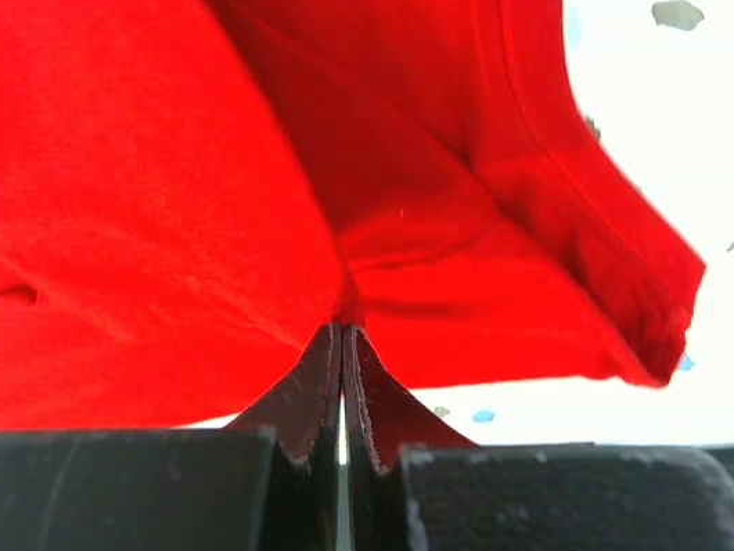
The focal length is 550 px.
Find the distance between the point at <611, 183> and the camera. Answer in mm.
171 millimetres
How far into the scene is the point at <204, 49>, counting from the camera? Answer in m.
0.150 metres
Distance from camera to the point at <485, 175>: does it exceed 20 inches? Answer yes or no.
no
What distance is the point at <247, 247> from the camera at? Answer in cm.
18.6 centimetres
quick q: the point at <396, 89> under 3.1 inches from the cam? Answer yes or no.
no
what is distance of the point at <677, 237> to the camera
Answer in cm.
18.2 centimetres
